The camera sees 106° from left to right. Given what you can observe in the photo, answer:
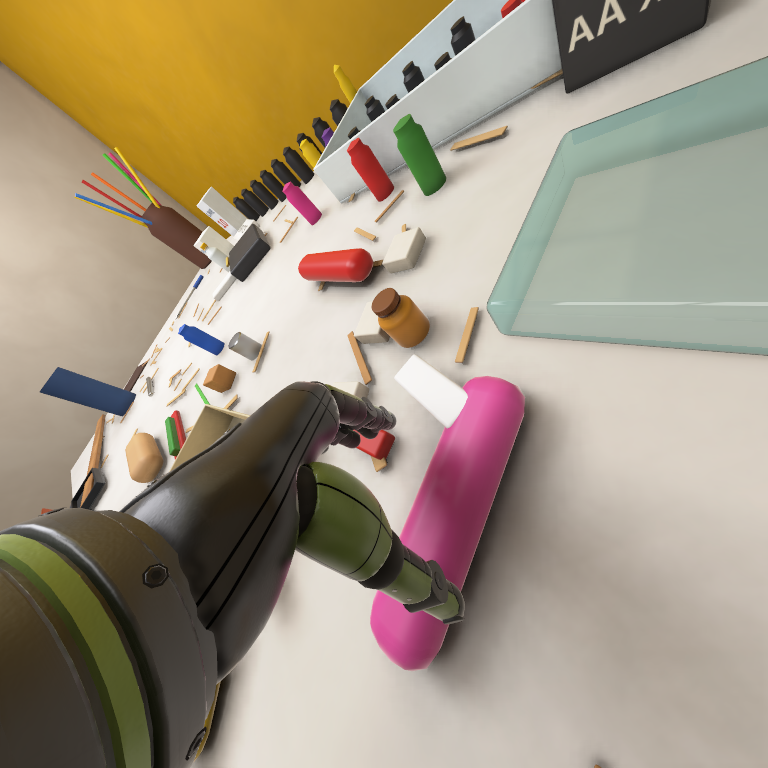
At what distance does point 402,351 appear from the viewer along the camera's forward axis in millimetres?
369

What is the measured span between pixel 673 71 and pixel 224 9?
1.79 m

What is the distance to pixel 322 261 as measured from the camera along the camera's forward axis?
523mm

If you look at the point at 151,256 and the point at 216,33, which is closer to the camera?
the point at 216,33

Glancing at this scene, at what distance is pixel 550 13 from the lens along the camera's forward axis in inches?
14.69

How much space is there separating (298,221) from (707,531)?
1.08 meters

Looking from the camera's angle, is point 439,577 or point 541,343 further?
point 541,343

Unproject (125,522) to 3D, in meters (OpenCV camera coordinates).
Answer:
(-0.054, 0.029, 0.061)

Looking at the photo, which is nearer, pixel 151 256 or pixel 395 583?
pixel 395 583

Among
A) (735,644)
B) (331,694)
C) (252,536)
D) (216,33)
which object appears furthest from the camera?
(216,33)

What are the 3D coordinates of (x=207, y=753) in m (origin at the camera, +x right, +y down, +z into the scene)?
(-0.174, 0.364, 0.285)

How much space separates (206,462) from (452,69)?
2.135ft

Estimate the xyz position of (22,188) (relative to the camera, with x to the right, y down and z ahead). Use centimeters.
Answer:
(-227.4, -123.0, 182.2)

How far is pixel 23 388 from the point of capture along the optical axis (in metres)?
1.86

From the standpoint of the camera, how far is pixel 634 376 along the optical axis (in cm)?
21.0

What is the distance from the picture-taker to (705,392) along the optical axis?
0.18 m

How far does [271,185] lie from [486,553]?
1.42 meters

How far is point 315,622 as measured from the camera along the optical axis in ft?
0.91

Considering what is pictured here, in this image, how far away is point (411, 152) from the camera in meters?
0.45

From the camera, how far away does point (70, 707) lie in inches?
1.47

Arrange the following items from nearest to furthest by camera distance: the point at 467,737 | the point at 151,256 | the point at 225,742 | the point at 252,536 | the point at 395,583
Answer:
the point at 252,536 < the point at 395,583 < the point at 467,737 < the point at 225,742 < the point at 151,256

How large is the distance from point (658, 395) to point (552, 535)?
119mm

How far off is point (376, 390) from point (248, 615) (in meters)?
0.31
